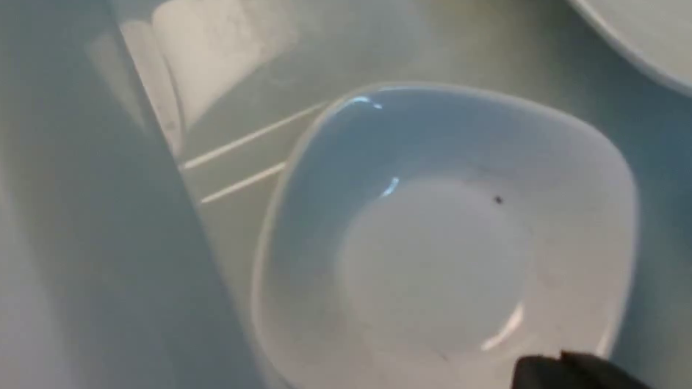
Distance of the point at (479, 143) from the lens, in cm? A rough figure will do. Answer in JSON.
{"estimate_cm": 26}
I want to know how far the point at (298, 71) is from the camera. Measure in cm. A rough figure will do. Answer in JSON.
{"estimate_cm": 31}
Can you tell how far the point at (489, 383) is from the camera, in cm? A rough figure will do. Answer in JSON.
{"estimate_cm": 24}
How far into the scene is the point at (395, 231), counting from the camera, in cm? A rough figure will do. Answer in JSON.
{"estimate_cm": 27}
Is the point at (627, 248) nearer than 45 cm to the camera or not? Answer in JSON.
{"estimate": true}
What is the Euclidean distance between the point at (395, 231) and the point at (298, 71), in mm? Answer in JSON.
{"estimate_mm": 93}
